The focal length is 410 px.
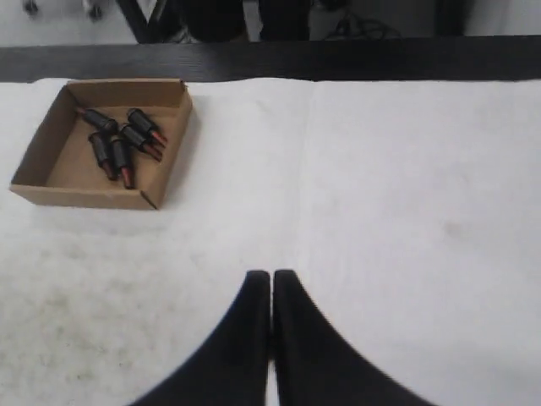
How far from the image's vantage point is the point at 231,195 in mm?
441

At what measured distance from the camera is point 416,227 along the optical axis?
1.293ft

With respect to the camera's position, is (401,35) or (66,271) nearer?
(66,271)

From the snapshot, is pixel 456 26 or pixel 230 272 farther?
pixel 456 26

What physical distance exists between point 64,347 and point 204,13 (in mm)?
812

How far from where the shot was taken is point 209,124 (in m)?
0.497

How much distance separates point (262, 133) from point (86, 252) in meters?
0.227

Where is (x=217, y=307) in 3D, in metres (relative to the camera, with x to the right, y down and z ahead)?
(-0.050, 0.114, 0.381)

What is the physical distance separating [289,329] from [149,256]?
35.9cm

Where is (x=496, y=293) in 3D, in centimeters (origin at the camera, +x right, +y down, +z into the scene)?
(19.0, 9.2, 35.3)

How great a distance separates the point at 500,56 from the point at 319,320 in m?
0.504

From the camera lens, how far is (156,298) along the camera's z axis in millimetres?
394

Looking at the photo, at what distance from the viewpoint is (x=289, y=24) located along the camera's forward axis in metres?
1.040

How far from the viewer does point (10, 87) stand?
1.896 ft

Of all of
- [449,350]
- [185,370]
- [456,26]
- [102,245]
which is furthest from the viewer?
[456,26]

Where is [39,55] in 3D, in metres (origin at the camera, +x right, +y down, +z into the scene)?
(-0.339, -0.187, 0.608)

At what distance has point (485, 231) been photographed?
0.382 metres

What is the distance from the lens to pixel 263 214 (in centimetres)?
42.5

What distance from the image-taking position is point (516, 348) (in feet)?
1.079

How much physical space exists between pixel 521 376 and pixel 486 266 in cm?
8.9

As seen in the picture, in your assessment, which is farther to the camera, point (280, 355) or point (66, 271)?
point (66, 271)

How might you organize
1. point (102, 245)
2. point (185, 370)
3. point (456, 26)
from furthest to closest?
point (456, 26) → point (102, 245) → point (185, 370)

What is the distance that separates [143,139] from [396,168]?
0.282m
